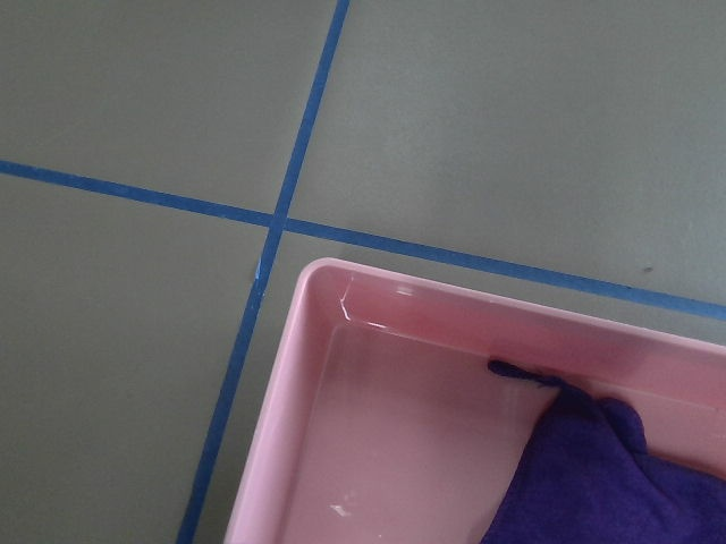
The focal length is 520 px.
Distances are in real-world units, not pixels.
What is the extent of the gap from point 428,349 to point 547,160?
0.17m

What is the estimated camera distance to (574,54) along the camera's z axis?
0.42 m

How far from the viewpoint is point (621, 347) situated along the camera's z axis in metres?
0.27

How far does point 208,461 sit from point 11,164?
0.27 meters

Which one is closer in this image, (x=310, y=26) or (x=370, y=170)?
(x=370, y=170)

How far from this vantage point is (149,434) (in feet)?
1.11

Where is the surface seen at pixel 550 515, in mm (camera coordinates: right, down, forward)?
(106, 140, 299)

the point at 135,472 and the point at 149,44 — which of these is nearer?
the point at 135,472

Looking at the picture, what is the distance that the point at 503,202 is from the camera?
38.0 centimetres

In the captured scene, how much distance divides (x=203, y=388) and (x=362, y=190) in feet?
0.58

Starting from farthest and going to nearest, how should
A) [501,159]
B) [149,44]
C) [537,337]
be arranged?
[149,44] → [501,159] → [537,337]

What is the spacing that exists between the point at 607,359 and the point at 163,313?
28.3 cm

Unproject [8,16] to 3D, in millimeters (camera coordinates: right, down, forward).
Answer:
(-301, -215, 440)

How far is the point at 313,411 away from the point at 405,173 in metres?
0.18

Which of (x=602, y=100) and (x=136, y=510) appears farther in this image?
(x=602, y=100)

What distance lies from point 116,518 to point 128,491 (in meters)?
0.02

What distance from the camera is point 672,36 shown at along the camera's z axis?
420mm

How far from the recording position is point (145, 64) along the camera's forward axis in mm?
422

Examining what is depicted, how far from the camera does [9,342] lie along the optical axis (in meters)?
0.36

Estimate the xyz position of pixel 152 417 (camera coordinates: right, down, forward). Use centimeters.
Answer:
(-13.8, 9.6, 34.1)

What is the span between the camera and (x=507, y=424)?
0.33 metres

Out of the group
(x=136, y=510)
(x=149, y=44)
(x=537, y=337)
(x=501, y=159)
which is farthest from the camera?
(x=149, y=44)

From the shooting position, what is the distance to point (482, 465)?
32.5 centimetres
